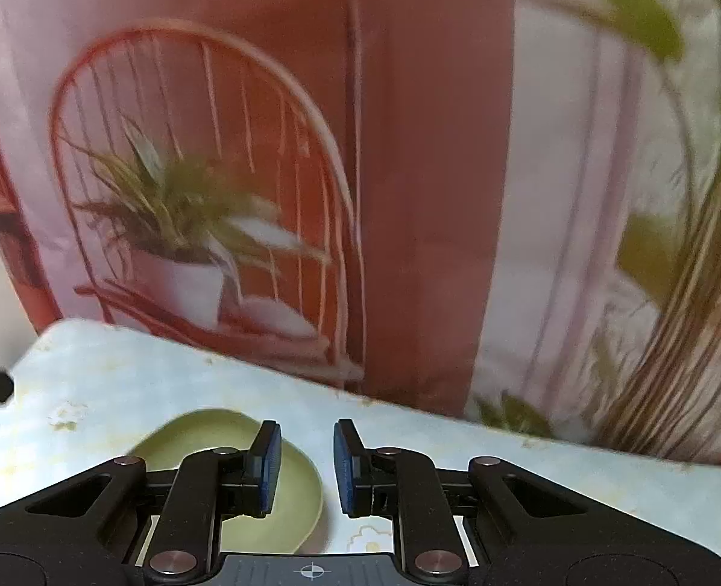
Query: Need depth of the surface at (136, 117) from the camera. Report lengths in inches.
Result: Seen from the camera, the surface at (136, 117) lies at a depth of 15.0 inches.
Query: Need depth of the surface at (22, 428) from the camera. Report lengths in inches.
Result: Seen from the camera, the surface at (22, 428) lies at a depth of 13.1 inches.
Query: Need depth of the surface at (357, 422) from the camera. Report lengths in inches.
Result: Seen from the camera, the surface at (357, 422) lies at a depth of 14.4 inches.
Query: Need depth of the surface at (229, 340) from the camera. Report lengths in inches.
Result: Seen from the camera, the surface at (229, 340) lies at a depth of 19.7 inches.
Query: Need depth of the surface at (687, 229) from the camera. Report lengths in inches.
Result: Seen from the camera, the surface at (687, 229) lies at a depth of 10.2 inches.
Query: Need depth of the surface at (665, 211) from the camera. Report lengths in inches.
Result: Seen from the camera, the surface at (665, 211) lies at a depth of 10.3 inches.
